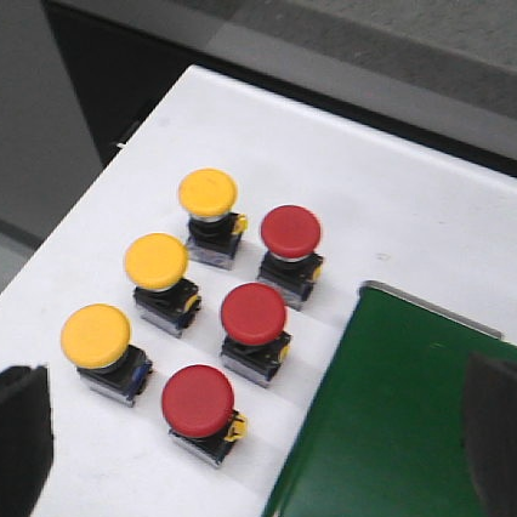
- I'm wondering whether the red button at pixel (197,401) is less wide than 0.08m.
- Yes
